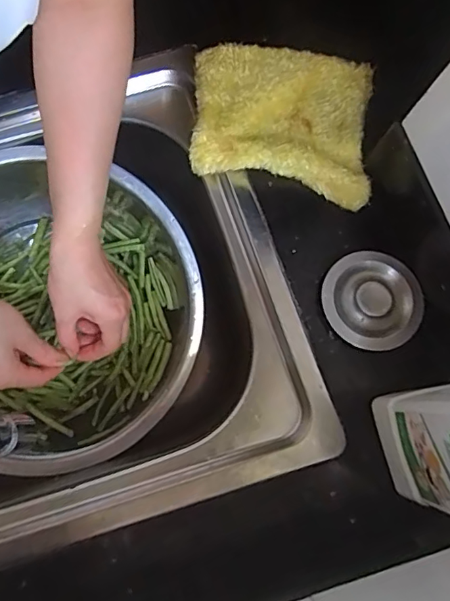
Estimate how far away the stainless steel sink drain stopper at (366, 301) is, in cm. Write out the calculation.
Edge pixels: (320, 301), (424, 301)
Actual size ≈ 8.9 cm
Size in pixels = 424 - 320 = 104 px
Focal length ≈ 500 px
Depth = focal length * actual size / size in pixels = 500 * 8.9 / 104 = 42.8 cm
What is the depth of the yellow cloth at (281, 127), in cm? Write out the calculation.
Edge pixels: (194, 126), (364, 126)
Actual size ≈ 16.0 cm
Size in pixels = 364 - 194 = 170 px
Depth = focal length * actual size / size in pixels = 500 * 16.0 / 170 = 47.1 cm
